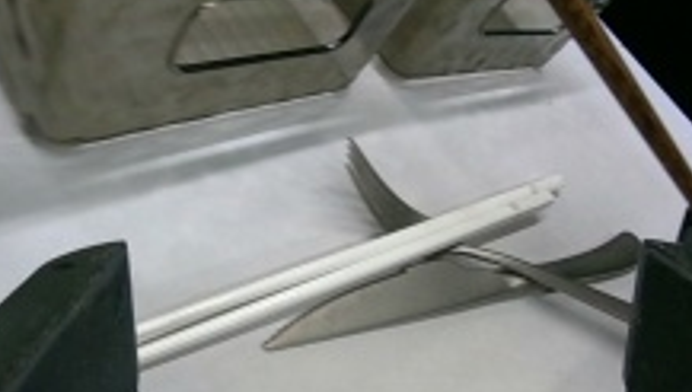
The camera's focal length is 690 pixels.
Query: Tell me how far it is between pixel (x=358, y=119) and pixel (x=524, y=81). [millimeters]
Result: 149
Query: What's the camera depth reading for pixel (x=74, y=288) in millimeters?
Result: 80
Query: Estimate the depth separation of pixel (x=358, y=119) relative to pixel (x=71, y=125). [millimeters]
Result: 98
Query: Pick the nearer of pixel (x=524, y=81) and pixel (x=129, y=17).
Result: pixel (x=129, y=17)
Query: Measure pixel (x=668, y=307) to pixel (x=71, y=125), straight line. [millimeters]
Result: 178
